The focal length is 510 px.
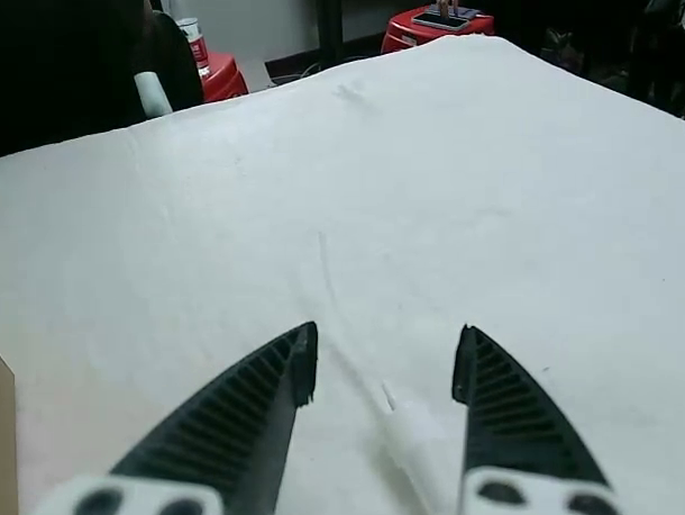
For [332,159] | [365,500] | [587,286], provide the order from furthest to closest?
1. [332,159]
2. [587,286]
3. [365,500]

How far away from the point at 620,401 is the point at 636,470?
3.4cm

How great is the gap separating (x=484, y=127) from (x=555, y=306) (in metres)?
0.19

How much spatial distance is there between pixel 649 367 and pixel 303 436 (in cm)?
17.7

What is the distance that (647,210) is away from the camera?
0.34 meters

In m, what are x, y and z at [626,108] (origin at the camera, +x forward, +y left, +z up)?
(0.429, -0.236, 0.124)

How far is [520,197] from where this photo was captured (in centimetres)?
35.9

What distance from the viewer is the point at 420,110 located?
0.46 metres

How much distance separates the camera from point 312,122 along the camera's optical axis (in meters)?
0.46

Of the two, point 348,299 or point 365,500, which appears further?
point 348,299

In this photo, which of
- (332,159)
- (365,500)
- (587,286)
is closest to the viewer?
(365,500)

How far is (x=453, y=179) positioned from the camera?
37.9 cm

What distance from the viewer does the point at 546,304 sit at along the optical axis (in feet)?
0.96

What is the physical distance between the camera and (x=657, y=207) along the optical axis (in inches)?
13.40

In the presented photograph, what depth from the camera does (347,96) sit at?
49.1 centimetres

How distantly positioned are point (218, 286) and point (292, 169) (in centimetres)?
13.4

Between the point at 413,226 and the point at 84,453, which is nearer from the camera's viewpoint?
the point at 84,453

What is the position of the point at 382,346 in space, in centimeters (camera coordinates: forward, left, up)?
(27.4, -2.1, -4.8)

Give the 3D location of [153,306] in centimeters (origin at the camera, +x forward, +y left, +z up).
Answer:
(30.7, 11.4, -2.9)

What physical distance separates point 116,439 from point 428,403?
152 millimetres

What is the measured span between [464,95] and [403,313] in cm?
26.3

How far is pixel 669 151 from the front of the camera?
382mm
